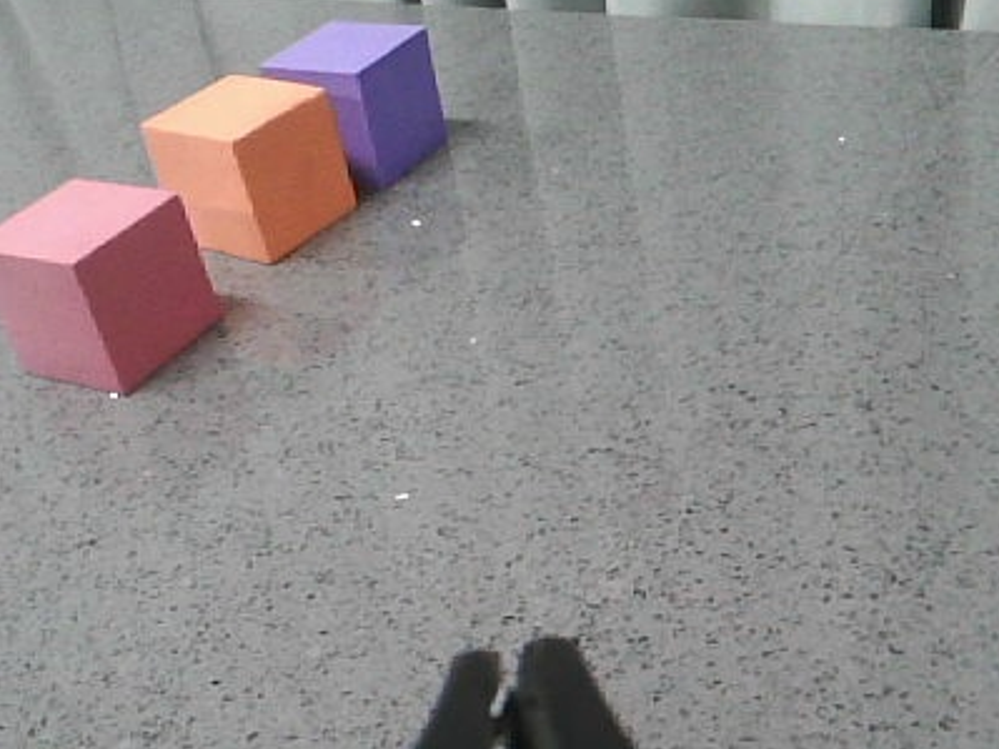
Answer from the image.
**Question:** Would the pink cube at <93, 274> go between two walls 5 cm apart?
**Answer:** no

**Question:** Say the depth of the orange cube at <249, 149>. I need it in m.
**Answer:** 0.528 m

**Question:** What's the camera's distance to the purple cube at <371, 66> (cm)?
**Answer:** 57.3 cm

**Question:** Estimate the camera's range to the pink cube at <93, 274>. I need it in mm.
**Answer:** 457 mm

